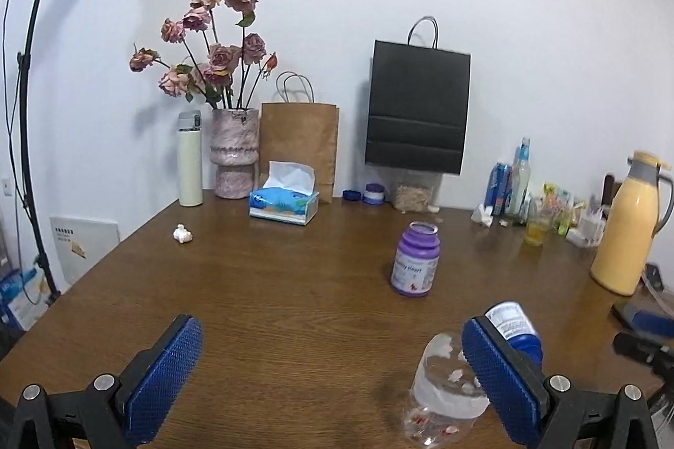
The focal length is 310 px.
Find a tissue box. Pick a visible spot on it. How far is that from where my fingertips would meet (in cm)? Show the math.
Where the fingertips would meet: at (329, 308), depth ≈ 13.1 cm
Tissue box: at (276, 204), depth ≈ 65.2 cm
Forward = object depth - fingertip depth = 65.2 - 13.1 = 52.1 cm
Right of the fingertips ≈ -11.5 cm
Down from the fingertips ≈ -8.5 cm
Straight-line distance = √(forward² + right² + down²) = √(52.1² + (-11.5)² + (-8.5)²) = 54.0 cm
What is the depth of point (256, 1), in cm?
47.8
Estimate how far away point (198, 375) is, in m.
0.263
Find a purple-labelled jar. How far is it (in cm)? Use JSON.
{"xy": [415, 258], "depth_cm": 41.4}
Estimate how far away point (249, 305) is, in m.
0.386
